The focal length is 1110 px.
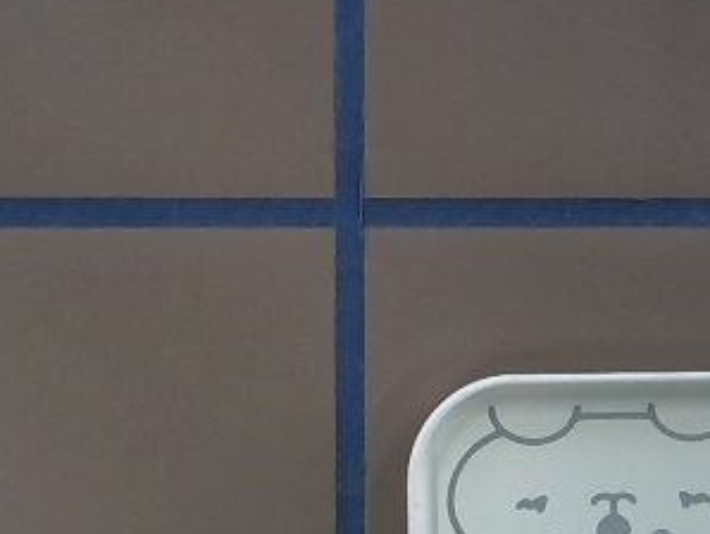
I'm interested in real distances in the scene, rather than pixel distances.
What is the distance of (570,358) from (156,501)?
147 millimetres

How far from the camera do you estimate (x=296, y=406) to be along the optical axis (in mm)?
367

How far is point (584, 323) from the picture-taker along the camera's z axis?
1.231 ft

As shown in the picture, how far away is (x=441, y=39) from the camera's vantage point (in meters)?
0.373

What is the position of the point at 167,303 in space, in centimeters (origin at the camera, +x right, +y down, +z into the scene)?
(-6.2, 1.2, 36.5)

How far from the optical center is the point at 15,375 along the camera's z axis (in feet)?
1.183

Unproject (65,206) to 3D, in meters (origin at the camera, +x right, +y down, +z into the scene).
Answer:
(-0.094, -0.020, 0.363)

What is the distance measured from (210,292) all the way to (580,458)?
136 millimetres

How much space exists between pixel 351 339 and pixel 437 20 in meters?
0.110

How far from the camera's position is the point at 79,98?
0.363 metres

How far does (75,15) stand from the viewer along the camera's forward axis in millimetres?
364

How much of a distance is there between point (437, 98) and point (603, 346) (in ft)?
0.331

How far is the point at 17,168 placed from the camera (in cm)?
36.2

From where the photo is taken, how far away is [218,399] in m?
0.365

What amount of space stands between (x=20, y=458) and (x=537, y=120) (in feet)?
0.672

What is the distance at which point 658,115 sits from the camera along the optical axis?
378 mm

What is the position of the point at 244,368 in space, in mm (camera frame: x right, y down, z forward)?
(-37, 34, 366)

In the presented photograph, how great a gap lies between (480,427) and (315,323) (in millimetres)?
65
